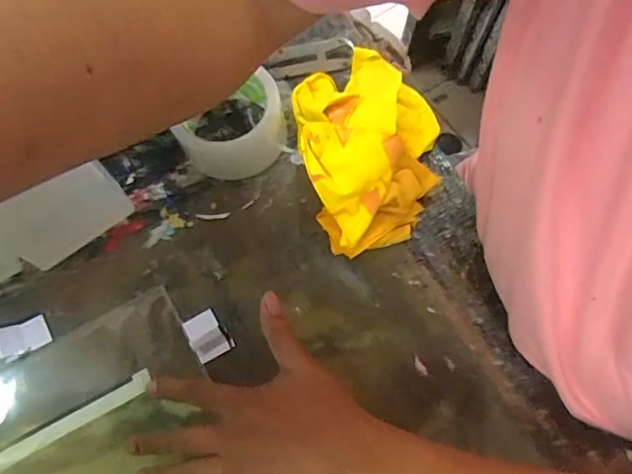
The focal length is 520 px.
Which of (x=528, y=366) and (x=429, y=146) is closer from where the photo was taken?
(x=528, y=366)

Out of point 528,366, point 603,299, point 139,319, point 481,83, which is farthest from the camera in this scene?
point 481,83

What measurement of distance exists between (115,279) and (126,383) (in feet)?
0.300

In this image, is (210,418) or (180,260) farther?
(180,260)

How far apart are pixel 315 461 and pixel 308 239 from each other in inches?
7.60

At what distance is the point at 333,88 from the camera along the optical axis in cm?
49.7

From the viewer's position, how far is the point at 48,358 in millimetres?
458

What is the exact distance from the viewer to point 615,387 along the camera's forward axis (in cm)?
30.7

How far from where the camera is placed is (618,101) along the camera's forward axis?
227 millimetres

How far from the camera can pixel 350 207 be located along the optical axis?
1.471 feet

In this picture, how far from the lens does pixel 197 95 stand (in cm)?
23.1

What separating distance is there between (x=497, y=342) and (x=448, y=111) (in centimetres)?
118.0

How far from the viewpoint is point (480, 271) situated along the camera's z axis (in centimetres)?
44.2

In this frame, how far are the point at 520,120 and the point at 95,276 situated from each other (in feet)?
1.223

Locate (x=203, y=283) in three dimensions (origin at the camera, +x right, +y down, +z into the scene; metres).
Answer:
(-0.095, 0.042, 0.461)

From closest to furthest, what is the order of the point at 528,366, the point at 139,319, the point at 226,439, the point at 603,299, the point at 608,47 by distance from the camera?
1. the point at 608,47
2. the point at 603,299
3. the point at 226,439
4. the point at 528,366
5. the point at 139,319

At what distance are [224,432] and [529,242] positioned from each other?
24.8 centimetres

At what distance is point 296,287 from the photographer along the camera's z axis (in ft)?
1.467

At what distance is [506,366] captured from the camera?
1.338ft

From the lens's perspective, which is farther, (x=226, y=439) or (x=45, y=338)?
(x=45, y=338)

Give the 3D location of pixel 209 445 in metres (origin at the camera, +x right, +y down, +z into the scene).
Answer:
(-0.076, 0.151, 0.373)

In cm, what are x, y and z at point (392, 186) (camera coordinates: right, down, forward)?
(6.6, -4.2, 44.5)

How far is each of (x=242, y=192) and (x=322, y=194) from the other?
84 millimetres
